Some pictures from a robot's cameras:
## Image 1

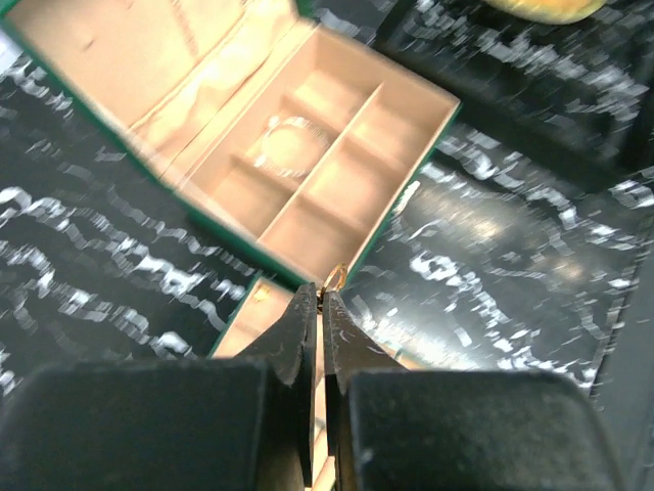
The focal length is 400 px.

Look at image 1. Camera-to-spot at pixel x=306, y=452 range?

2.6 in.

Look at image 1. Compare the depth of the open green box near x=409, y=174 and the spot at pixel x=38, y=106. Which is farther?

The spot at pixel x=38, y=106.

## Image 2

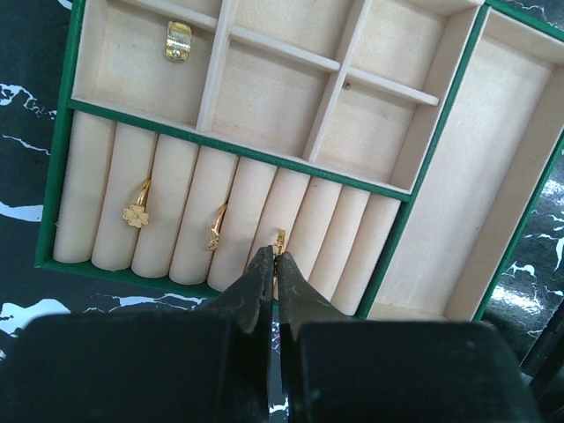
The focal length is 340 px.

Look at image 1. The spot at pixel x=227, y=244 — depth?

15.7 in.

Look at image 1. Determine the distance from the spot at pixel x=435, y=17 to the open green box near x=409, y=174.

10.3 in.

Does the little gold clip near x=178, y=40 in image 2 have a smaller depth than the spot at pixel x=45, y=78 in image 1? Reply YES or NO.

YES.

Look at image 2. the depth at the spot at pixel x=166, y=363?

1.2 in.

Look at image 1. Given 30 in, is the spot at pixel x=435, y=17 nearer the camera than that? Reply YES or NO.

YES.

